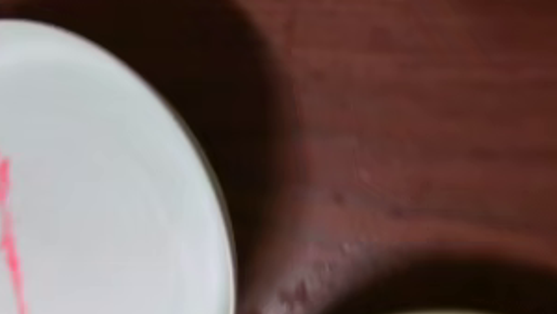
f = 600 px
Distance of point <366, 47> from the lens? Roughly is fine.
around 10 inches

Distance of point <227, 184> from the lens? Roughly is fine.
around 10 inches

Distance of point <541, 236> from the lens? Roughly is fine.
around 9 inches

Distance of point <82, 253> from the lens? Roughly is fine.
around 11 inches

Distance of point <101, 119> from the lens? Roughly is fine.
around 10 inches

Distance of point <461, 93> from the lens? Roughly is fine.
around 10 inches

